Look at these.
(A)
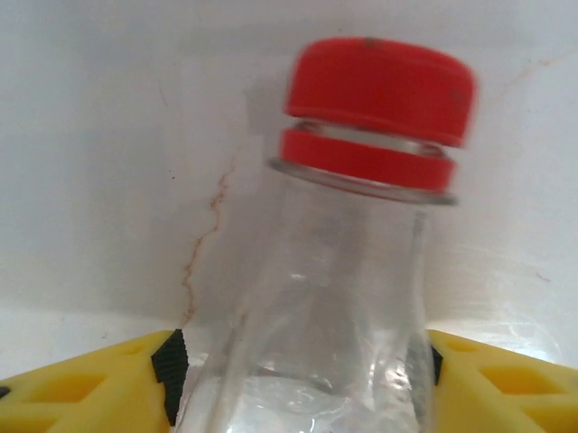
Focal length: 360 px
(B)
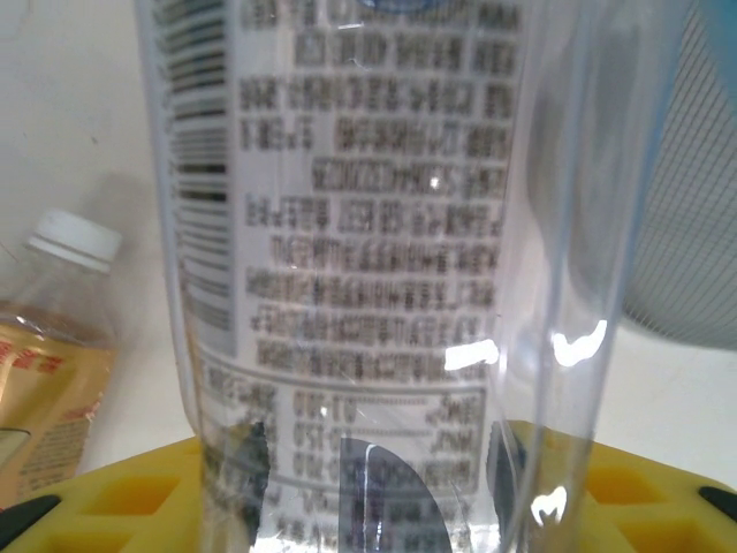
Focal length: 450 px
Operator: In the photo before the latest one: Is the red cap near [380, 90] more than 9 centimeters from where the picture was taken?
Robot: Nope
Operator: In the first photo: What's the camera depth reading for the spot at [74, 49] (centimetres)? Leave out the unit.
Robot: 8.2
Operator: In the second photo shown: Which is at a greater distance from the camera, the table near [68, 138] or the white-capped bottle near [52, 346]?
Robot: table
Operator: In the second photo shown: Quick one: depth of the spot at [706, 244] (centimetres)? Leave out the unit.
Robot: 16.5
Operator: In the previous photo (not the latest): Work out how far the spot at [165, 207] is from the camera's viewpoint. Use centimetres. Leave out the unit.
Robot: 9.1
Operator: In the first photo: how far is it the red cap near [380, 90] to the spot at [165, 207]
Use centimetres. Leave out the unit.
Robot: 5.9
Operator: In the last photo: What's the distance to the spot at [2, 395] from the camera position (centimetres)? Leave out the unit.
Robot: 15.8
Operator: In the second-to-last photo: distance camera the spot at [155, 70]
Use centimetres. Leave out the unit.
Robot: 8.2
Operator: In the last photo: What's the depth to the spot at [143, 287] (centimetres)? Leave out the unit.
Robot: 22.4
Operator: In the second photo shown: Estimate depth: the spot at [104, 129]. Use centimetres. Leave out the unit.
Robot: 22.9
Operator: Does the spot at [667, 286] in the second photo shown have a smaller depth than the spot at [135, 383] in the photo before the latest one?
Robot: Nope
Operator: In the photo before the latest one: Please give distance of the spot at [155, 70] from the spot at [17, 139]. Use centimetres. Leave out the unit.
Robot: 4.0
